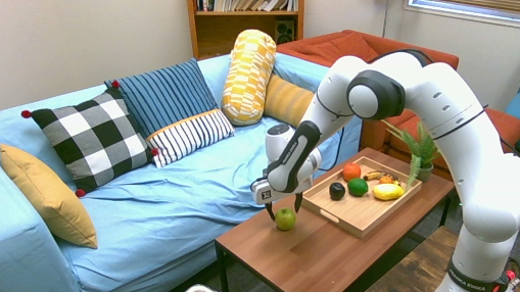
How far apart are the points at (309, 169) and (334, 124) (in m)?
0.192
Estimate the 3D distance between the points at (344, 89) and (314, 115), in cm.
10.7
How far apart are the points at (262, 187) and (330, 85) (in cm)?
44.1
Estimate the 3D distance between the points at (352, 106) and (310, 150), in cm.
15.3
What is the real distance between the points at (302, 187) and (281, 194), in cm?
7.6
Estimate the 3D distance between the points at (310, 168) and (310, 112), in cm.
19.3
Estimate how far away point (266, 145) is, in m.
1.190
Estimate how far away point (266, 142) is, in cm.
118.4
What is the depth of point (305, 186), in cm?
133.5
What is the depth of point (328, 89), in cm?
94.4
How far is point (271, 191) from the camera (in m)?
1.292
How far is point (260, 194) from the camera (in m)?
1.277
